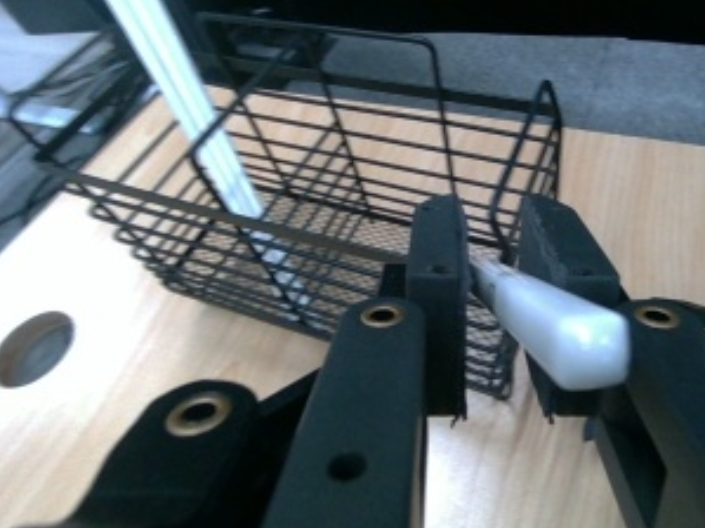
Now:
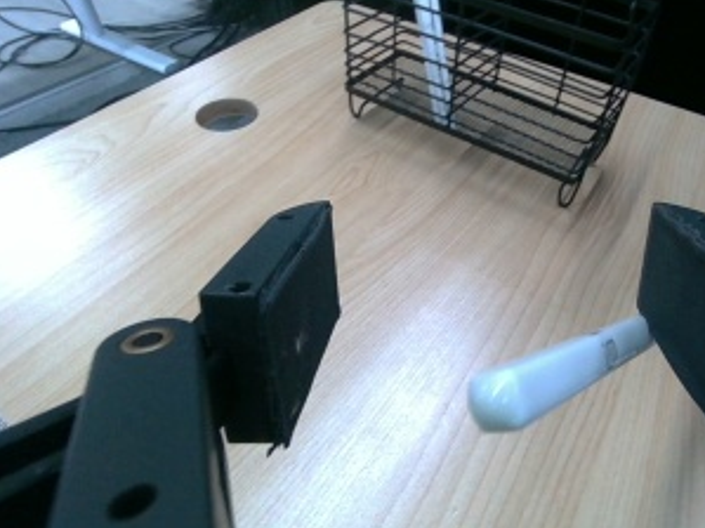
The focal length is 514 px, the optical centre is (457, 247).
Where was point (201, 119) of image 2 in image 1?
[1, 365]
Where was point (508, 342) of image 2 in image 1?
out of view
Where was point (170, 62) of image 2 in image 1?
[93, 118]
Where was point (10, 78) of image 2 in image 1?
out of view
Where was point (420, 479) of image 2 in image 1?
out of view
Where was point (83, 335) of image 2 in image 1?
out of view
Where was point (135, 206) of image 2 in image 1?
out of view
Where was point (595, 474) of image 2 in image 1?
out of view
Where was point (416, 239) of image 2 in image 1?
out of view
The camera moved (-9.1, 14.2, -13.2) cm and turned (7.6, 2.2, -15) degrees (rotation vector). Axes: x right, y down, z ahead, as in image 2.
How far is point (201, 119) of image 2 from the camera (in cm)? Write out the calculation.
In image 1: (1, 365)
Lens distortion: small
Corrected for the turn = (1, 365) rotated by (-7.6, -2.2, 15) degrees = (-73, 309)
Disparity in x = -73 - 201 = -274 px
Pixels from centre = -73 - 457 = -530 px
Depth = (focal length * move right - pixels from centre * move ahead) / disparity = (514 * (-9.1) - (-530) * (-13.2)) / (-274) = (-4677.4 - 6996) / (-274) = -11673.4 / (-274) = 42.6 cm
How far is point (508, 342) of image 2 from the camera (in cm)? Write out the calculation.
In image 1: out of view, so can't triangulate
Depth by eye ~ 29.2 cm
